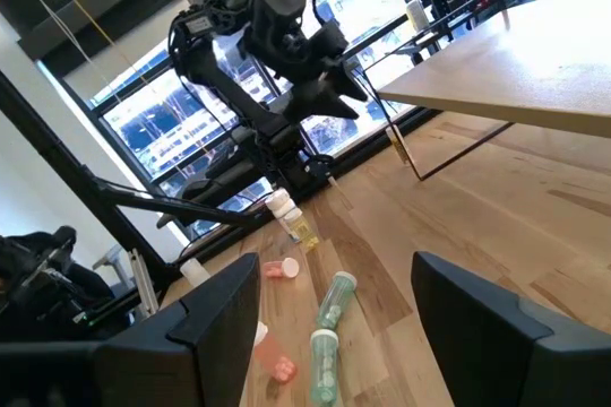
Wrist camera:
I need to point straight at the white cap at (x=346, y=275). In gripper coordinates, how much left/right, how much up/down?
It's 3.3 cm right and 16.1 cm down in the gripper's frame.
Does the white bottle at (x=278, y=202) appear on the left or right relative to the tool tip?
Confirmed: left.
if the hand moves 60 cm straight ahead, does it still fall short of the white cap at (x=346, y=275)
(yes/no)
No.
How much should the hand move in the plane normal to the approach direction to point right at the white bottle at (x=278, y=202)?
Go 5.2 cm left and 12.9 cm down.
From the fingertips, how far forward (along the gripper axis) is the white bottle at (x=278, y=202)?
About 40.4 cm.
